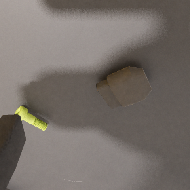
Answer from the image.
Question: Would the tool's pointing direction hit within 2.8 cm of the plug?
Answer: Yes.

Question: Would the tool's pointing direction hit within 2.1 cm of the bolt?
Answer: No.

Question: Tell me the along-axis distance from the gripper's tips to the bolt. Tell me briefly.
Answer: Estimated 3.8 cm.

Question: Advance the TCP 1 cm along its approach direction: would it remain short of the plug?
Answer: Yes.

